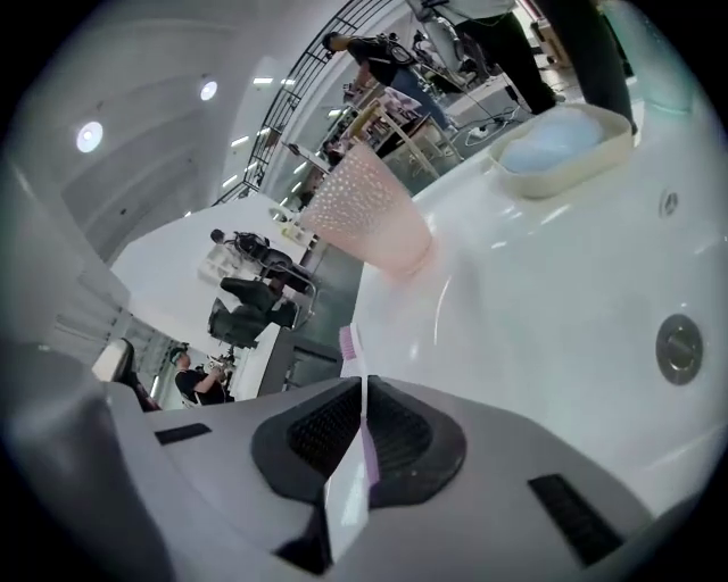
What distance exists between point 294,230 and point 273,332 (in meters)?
4.069

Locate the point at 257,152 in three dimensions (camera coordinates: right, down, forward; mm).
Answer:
(-3844, -4995, 4481)

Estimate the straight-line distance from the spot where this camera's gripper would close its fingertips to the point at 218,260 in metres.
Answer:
3.797

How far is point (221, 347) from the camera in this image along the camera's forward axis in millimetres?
1851

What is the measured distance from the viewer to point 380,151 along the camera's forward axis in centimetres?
94.9

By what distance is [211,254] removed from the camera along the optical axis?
2563 millimetres

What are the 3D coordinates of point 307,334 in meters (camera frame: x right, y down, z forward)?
(-0.598, 0.426, 1.689)

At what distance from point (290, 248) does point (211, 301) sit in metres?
2.176

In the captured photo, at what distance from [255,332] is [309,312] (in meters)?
0.828

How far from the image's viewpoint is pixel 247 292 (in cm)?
159.0

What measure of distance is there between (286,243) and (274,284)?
8.790 ft

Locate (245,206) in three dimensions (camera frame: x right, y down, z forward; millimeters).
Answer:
(-2998, -2164, 3485)

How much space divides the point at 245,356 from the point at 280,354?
4.083 feet

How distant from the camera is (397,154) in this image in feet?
2.874

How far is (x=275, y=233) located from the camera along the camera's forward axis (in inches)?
150.65

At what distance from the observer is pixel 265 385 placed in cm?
50.4

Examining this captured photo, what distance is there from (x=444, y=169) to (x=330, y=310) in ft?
4.904

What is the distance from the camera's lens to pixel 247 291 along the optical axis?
61.96 inches

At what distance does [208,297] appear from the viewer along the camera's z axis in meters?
2.425
